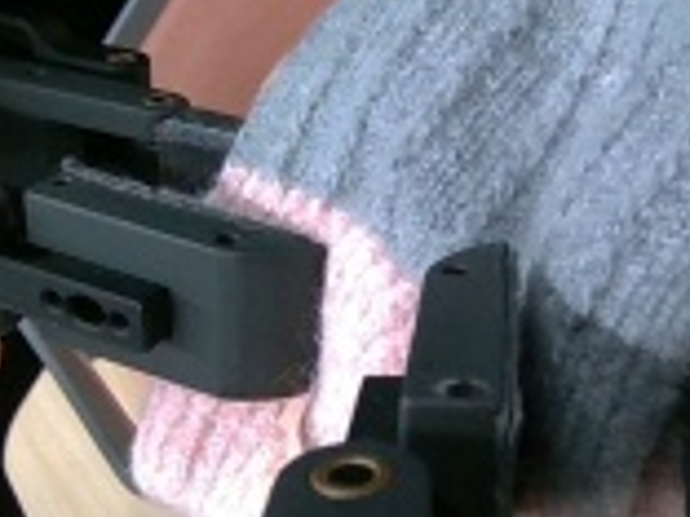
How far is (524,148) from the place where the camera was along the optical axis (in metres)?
0.102

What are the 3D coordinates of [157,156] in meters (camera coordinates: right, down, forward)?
(-0.032, -0.018, 0.176)

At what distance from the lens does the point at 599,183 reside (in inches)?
3.53

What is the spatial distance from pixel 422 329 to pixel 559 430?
19 mm

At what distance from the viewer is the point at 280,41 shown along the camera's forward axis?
0.415 meters

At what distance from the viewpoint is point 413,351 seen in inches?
3.12

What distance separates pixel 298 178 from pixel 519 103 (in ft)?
0.118

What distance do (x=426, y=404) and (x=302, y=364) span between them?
0.055 meters

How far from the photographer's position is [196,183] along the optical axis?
0.172 meters

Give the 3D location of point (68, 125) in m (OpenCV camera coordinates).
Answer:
(-0.048, -0.024, 0.180)

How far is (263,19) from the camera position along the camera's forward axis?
16.05 inches

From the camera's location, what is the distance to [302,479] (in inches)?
2.73

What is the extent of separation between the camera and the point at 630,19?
93mm

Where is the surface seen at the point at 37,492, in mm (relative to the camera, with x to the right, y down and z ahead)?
(-143, 112, 487)

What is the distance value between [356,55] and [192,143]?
0.050 metres

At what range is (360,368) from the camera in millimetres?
118

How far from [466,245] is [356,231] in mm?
20
